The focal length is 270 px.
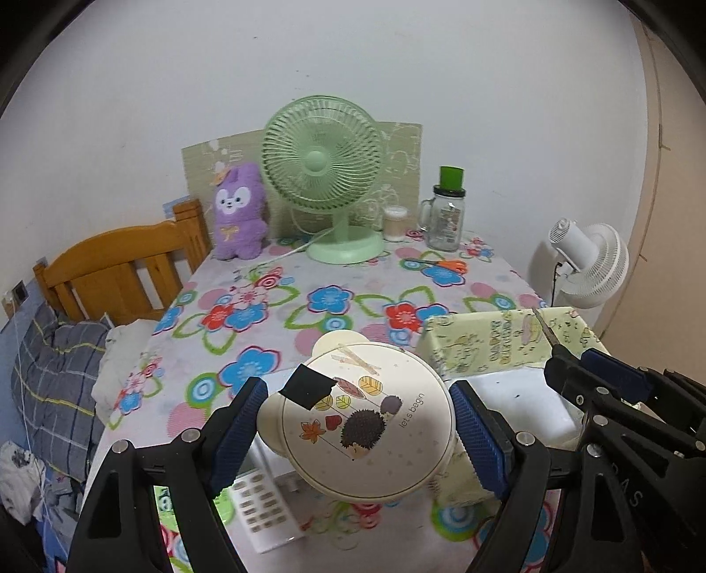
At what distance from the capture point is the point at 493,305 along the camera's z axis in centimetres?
41.9

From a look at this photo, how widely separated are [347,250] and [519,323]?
379 millimetres

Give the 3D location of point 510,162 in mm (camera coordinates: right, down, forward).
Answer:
(434, -410, 596)

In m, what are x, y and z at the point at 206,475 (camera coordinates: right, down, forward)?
(-0.043, 0.048, 0.059)

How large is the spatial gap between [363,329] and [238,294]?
249 millimetres

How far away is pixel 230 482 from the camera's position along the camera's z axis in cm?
6.7

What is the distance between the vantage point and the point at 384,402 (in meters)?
0.109

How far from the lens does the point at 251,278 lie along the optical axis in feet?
1.669

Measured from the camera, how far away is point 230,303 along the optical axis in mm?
445

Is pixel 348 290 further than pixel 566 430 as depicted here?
Yes

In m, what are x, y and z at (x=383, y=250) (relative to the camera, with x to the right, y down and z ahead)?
(0.059, -0.128, 0.589)

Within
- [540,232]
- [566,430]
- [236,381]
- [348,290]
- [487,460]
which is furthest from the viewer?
[540,232]

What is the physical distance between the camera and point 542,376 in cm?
28.2

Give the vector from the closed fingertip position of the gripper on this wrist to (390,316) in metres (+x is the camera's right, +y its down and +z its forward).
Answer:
(0.051, -0.022, 0.274)

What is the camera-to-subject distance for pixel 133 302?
27.15 inches

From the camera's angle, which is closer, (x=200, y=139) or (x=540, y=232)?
(x=200, y=139)

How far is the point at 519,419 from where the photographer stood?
24.0 centimetres

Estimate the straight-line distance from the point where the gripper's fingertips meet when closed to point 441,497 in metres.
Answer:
0.138

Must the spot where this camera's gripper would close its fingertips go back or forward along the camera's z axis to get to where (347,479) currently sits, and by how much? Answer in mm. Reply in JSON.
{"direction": "back", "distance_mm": 46}

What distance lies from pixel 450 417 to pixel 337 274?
0.428m

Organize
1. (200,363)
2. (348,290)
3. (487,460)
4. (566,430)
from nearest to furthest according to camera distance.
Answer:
1. (487,460)
2. (566,430)
3. (200,363)
4. (348,290)

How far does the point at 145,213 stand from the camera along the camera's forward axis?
1.856ft

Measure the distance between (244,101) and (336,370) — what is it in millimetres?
662

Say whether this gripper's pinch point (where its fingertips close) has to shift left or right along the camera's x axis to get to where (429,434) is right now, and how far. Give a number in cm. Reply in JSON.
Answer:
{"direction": "right", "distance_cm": 3.0}

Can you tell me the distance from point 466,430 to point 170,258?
0.828 metres

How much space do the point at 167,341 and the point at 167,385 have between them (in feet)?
0.328

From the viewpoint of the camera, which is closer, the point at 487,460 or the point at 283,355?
the point at 487,460
